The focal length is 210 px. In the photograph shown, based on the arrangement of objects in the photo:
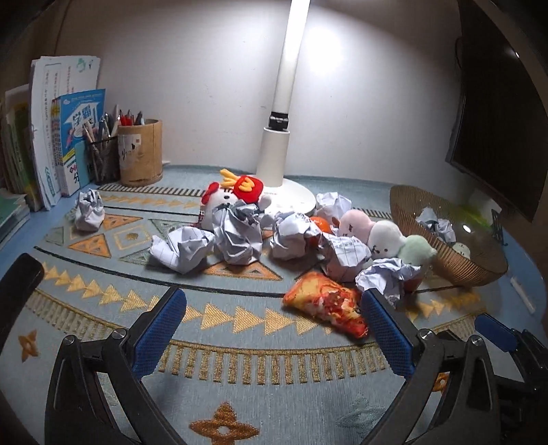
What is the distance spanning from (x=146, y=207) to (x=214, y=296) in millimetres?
202

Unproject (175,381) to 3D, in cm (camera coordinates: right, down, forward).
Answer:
(-6.9, 11.0, 11.0)

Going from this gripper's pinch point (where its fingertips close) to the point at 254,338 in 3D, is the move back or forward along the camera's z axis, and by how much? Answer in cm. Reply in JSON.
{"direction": "forward", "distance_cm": 2.5}

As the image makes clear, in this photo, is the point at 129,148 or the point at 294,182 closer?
the point at 129,148

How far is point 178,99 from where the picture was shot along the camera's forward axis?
1.113 ft

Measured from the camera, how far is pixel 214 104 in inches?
13.95

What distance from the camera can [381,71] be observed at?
309mm

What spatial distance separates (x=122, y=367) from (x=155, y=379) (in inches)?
3.75

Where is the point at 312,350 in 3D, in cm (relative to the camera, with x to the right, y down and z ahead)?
(3.3, 10.1, 15.1)

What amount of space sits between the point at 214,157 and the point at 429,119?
52.7 cm

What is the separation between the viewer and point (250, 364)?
0.443ft

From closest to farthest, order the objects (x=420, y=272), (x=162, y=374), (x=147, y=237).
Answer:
(x=162, y=374)
(x=420, y=272)
(x=147, y=237)

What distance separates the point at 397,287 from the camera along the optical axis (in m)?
0.161

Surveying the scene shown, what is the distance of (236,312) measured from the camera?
0.573 ft

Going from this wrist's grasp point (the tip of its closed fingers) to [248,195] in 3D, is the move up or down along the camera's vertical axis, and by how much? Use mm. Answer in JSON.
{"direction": "up", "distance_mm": 75}

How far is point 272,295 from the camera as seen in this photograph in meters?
0.198

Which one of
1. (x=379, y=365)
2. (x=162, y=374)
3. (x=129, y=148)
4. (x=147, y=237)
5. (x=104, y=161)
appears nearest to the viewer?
(x=162, y=374)

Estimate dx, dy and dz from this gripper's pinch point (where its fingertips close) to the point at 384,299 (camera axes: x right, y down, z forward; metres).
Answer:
(0.058, 0.001, -0.038)

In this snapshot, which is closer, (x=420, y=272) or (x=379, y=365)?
(x=379, y=365)

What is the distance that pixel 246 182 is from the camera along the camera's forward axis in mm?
257

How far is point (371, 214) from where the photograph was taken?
38.7 centimetres

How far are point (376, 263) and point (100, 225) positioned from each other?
13.87 inches

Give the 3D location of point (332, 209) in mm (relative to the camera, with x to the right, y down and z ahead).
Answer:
(86, -27, 288)

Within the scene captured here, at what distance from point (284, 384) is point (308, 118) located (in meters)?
0.425

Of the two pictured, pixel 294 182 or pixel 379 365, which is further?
pixel 294 182

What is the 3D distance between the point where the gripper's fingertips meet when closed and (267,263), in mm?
103

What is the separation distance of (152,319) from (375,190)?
497 mm
